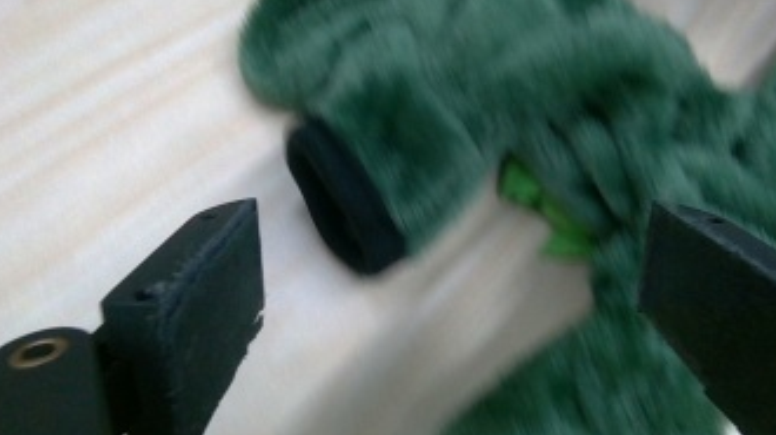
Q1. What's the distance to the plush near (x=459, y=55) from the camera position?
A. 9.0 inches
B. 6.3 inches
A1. B

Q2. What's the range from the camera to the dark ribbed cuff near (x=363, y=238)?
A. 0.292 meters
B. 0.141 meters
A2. B

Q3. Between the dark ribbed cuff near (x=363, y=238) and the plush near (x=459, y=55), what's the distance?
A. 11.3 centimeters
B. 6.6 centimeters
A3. B

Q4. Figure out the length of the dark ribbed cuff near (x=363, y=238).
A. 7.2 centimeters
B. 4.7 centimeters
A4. B

